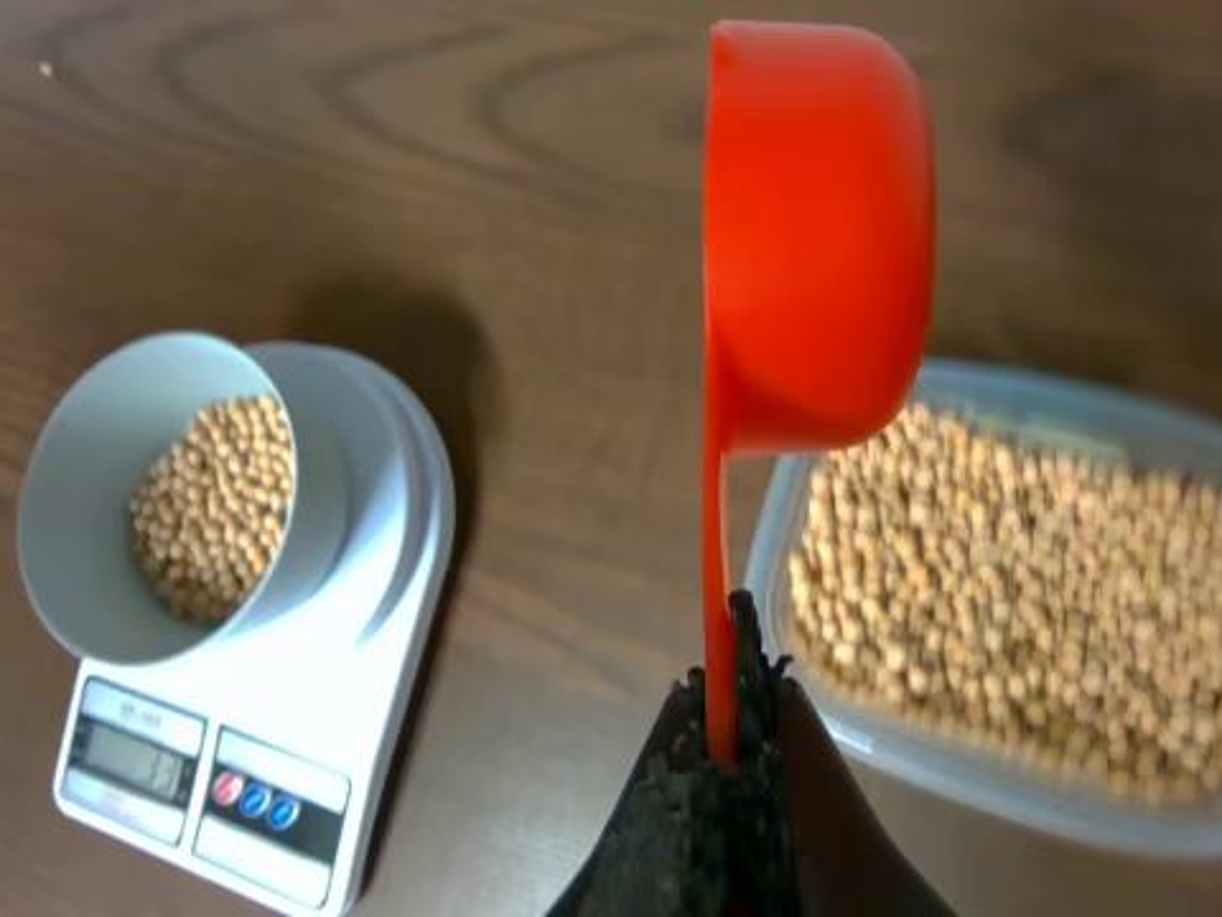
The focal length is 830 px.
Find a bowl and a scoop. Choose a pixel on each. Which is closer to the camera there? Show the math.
Bowl: at (179, 370), depth ≈ 31.5 cm
Scoop: at (818, 166), depth ≈ 10.0 cm
Compare the depths: 10.0 < 31.5
Answer: scoop
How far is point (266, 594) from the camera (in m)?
0.28
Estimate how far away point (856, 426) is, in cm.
10.9
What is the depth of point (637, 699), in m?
0.32
